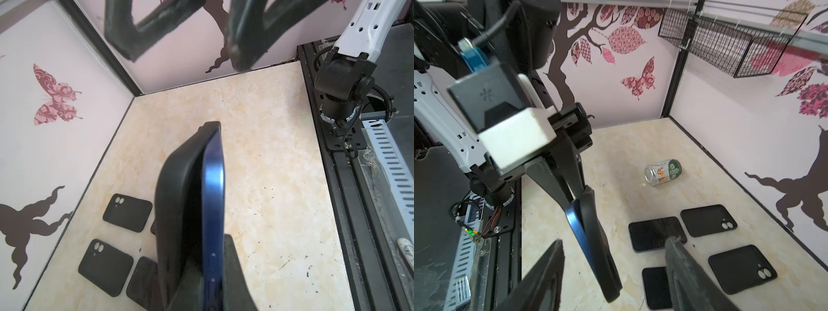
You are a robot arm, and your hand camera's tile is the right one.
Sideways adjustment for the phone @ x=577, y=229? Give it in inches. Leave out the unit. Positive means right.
-1.0

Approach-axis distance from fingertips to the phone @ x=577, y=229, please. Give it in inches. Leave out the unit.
1.0

